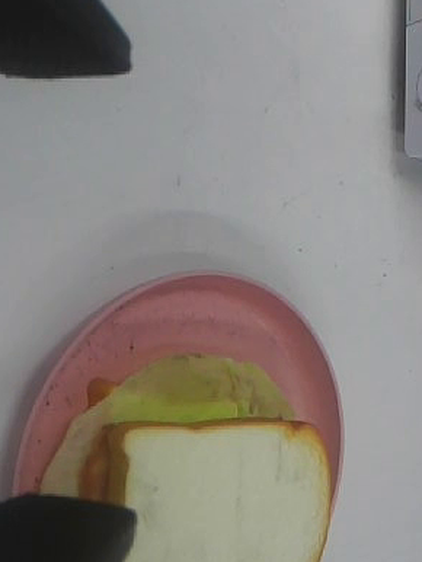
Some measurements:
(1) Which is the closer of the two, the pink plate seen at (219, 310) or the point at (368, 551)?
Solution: pink plate seen at (219, 310)
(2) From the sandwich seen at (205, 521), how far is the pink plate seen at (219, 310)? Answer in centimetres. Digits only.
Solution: 12.0
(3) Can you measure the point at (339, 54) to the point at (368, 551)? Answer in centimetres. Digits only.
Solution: 35.1
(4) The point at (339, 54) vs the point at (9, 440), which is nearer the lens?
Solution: point at (9, 440)
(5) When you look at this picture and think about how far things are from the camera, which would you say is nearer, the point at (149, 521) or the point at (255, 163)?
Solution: point at (149, 521)
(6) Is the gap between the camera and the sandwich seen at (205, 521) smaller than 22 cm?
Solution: No.
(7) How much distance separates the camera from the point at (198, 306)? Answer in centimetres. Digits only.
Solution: 42.0
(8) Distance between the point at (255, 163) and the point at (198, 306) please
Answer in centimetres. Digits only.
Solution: 9.9
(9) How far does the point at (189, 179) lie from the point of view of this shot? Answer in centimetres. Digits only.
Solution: 42.3
